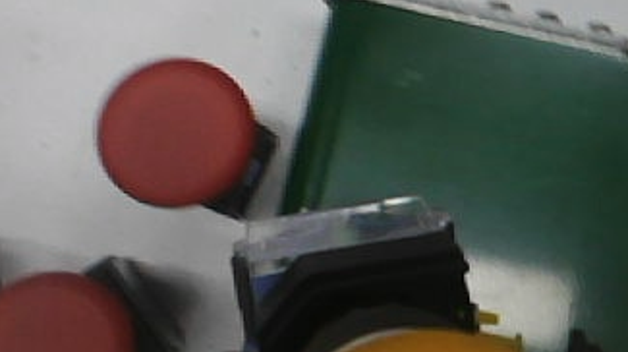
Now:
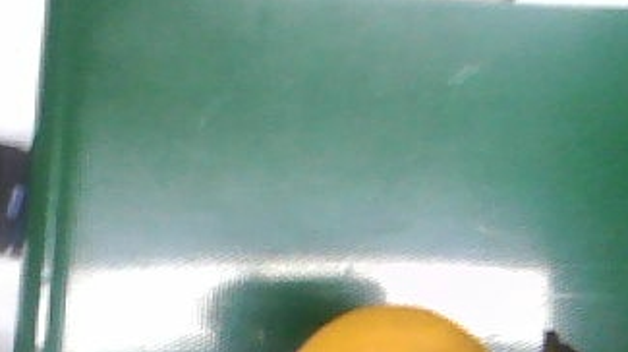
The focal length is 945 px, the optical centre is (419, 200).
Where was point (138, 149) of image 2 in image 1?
[387, 157]
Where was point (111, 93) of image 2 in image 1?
[372, 106]
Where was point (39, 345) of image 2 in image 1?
hidden
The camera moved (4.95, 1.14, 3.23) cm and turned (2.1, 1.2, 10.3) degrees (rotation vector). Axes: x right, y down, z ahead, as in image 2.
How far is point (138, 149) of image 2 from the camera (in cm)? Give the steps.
Same point in image 1: (387, 157)
Lens distortion: small
Without the rotation = (387, 157) rotated by (-2.1, -1.2, -10.3) degrees = (363, 200)
Disparity in x = 363 - 138 = 225 px
Pixels from centre = 363 - 419 = -56 px
Depth = (focal length × move right - pixels from centre × move ahead) / disparity = (945 × 4.95 - (-56) × 3.23) / 225 = (4677.75 - (-180.88)) / 225 = 4858.63 / 225 = 21.6 cm
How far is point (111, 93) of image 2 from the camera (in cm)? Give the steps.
Same point in image 1: (372, 106)
Lens distortion: small
Without the rotation = (372, 106) rotated by (-2.1, -1.2, -10.3) degrees = (339, 152)
Disparity in x = 339 - 111 = 228 px
Pixels from centre = 339 - 419 = -80 px
Depth = (focal length × move right - pixels from centre × move ahead) / disparity = (945 × 4.95 - (-80) × 3.23) / 228 = (4677.75 - (-258.4)) / 228 = 4936.15 / 228 = 21.6 cm
